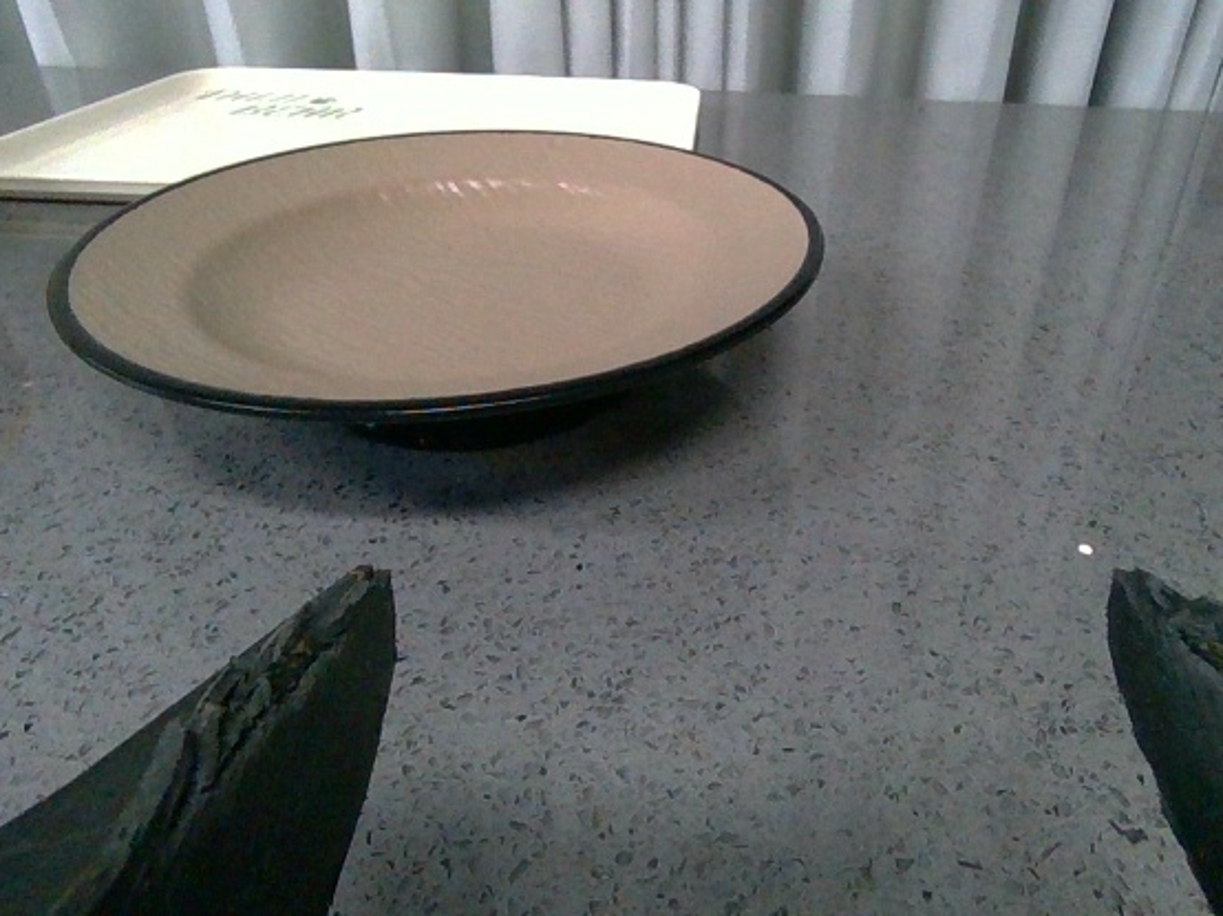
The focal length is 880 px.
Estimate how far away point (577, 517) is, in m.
0.230
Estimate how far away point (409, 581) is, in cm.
20.8
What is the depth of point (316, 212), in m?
0.323
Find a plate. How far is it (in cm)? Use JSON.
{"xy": [442, 263], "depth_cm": 32.4}
